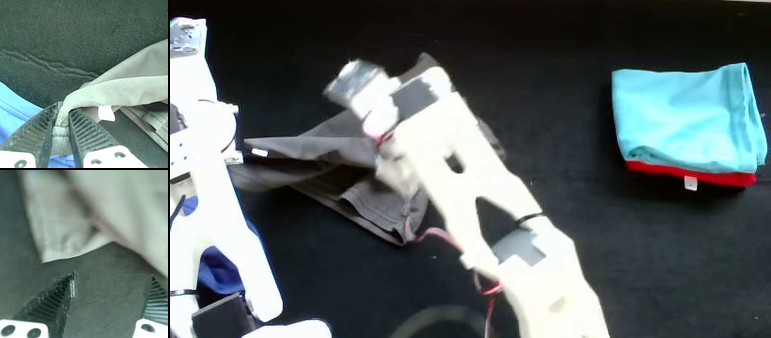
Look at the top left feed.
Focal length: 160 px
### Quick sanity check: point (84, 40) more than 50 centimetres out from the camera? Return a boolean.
False

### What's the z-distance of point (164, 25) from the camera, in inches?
8.3

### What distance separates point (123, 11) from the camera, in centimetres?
21.3

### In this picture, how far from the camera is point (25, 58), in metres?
0.226

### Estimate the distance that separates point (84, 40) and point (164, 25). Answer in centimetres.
10.5

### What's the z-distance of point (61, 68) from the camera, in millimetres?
224

